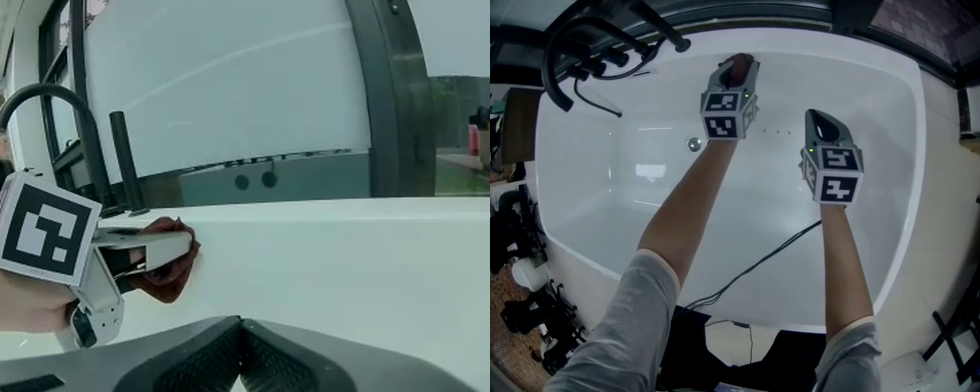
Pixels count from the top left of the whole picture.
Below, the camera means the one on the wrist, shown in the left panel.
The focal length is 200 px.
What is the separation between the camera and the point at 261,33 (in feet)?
2.070

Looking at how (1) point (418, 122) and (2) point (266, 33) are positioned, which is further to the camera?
(2) point (266, 33)

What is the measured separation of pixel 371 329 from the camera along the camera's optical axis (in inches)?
6.39

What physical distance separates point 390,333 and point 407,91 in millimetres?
606

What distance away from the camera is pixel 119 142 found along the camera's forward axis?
342 millimetres

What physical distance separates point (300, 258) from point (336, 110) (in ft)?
1.888

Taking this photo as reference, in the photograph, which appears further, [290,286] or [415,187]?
[415,187]

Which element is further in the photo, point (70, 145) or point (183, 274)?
point (70, 145)

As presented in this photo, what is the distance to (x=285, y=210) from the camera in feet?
0.766

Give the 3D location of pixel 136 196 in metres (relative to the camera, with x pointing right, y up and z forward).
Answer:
(-0.207, 0.002, 0.361)

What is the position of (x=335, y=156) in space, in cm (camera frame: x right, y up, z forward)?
(30.3, 13.9, 65.5)

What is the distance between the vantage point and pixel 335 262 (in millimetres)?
182

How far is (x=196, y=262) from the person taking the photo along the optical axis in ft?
0.855

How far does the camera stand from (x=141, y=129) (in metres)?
1.000

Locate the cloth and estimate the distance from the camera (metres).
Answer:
(172, 286), 0.221 metres

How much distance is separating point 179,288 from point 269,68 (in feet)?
2.369

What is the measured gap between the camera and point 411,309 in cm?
14.5

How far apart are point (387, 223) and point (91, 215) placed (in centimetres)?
24.3
